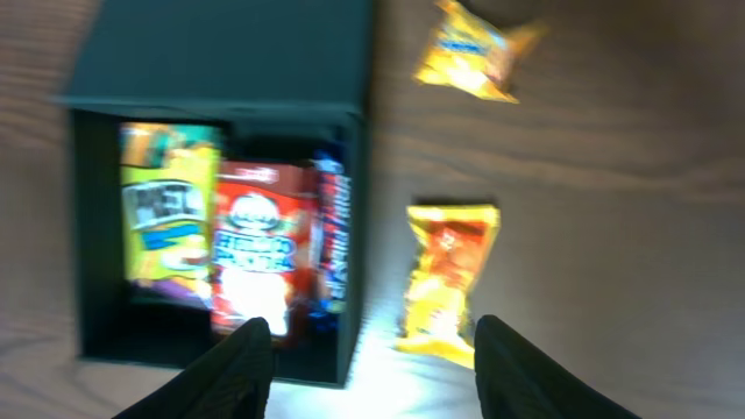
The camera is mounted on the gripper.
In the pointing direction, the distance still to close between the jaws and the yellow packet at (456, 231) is 0.183 meters.
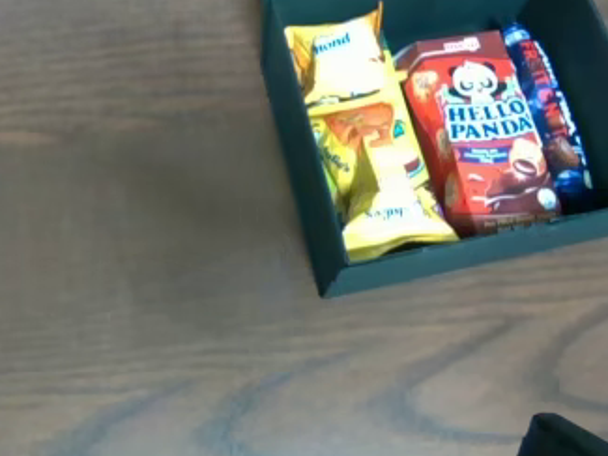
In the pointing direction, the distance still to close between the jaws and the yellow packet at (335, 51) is 0.314 meters.
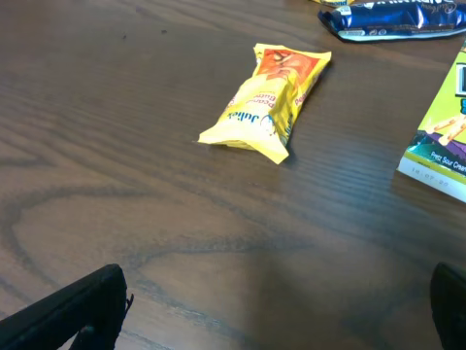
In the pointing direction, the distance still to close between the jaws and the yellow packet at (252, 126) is 0.127 meters.
